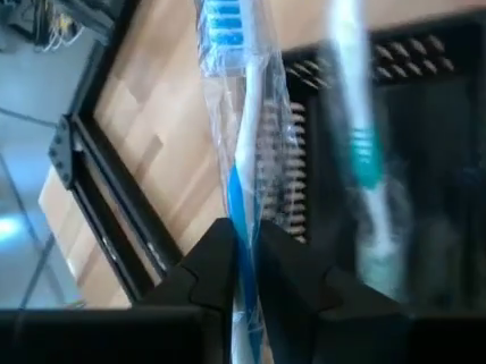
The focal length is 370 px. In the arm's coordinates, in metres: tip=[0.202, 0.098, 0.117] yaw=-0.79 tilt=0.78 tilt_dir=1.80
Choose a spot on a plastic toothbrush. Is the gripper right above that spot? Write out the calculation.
Plastic toothbrush: at (241, 149)
Where the gripper would land: (360, 217)
Error right in the image ≈ -0.001 m
Error up in the image ≈ 0.028 m
Image right, in the arm's axes = (cos(yaw), sin(yaw)) = (cos(-0.79), sin(-0.79)) = (0.704, -0.710)
Image up, in the arm's axes = (-sin(yaw), cos(yaw)) = (0.710, 0.704)
Move = error right × image right + error up × image up = -0.001 × (0.704, -0.710) + 0.028 × (0.710, 0.704) = (0.019, 0.020) m
New position = tip + move = (0.202, 0.098) + (0.019, 0.020) = (0.221, 0.118) m
Distance to move = √(0.019² + 0.020²) = 0.028 m
Lined up (within 0.02 m)? 0.028 ≥ 0.02, so no
